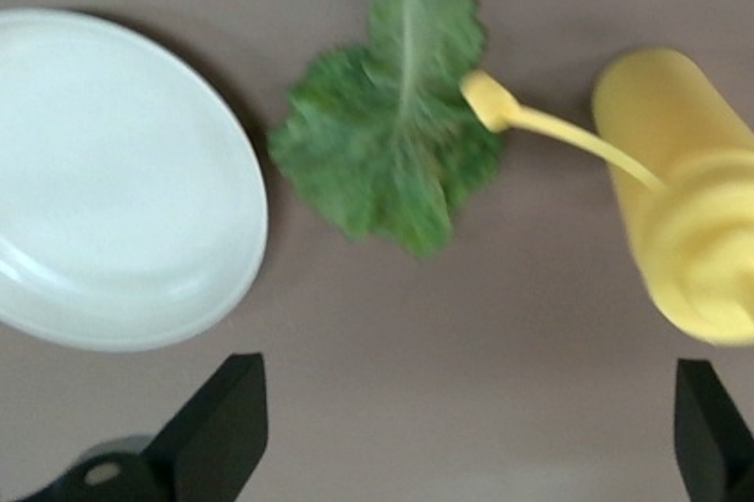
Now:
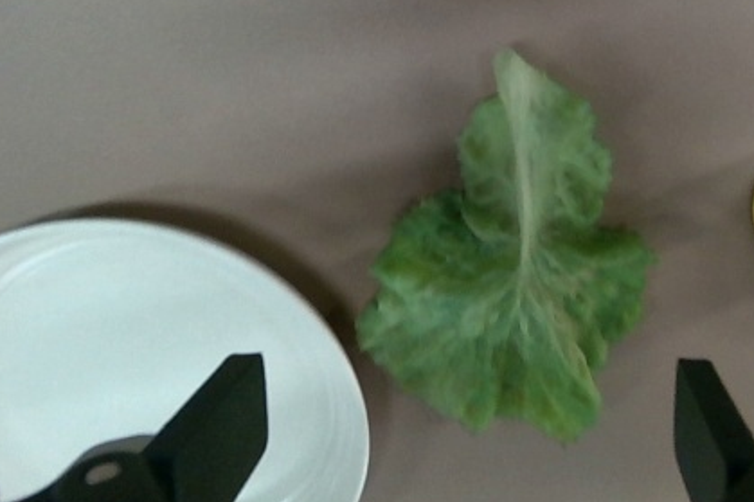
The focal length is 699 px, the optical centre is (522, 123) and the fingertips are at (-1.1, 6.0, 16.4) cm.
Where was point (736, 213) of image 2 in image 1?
[580, 100]
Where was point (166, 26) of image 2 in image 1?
out of view
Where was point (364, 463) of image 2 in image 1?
[260, 244]
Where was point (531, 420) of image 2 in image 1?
[398, 240]
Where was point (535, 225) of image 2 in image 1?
[414, 77]
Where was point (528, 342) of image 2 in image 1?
[400, 173]
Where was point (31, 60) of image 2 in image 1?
out of view
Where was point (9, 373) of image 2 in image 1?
out of view
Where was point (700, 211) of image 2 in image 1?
[552, 94]
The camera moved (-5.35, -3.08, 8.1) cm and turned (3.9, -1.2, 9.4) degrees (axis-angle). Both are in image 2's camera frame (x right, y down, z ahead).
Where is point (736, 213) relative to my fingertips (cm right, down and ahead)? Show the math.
Match in image 1: (580, 100)
Lens distortion: small
With the camera's turn undone = (580, 100) rotated by (-3.9, 1.2, -9.4) degrees = (594, 137)
Disparity in x = 594 - 736 = -142 px
Pixels from centre = 594 - 522 = 72 px
Depth = (focal length * move right - pixels from centre * move ahead) / disparity = (699 * (-5.35) - 72 * 8.1) / (-142) = (-3739.65 - 583.2) / (-142) = -4322.85 / (-142) = 30.4 cm
Right of the camera = (x - centre x) * depth / focal length = (736 - 522) * 30.4 / 699 = 9.3 cm
Down from the camera = (y - centre y) * depth / focal length = (213 - 123) * 30.4 / 699 = 3.9 cm
From the fingertips = (right, down, depth) - fingertips = (9.3, 3.9, 30.4) - (-1.1, 6.0, 16.4) = (10.4, -2.1, 14.0) cm
Between the fingers? no
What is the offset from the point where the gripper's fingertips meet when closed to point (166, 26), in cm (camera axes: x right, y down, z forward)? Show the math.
Match in image 1: out of view, so can't triangulate
Estimated depth: about 26.7 cm
Right of the camera = (x - centre x) * depth / focal length = (166 - 522) * 26.7 / 699 = -13.6 cm
Down from the camera = (y - centre y) * depth / focal length = (26 - 123) * 26.7 / 699 = -3.7 cm
From the fingertips = (right, down, depth) - fingertips = (-13.6, -3.7, 26.7) - (-1.1, 6.0, 16.4) = (-12.5, -9.7, 10.3) cm
Between the fingers? no
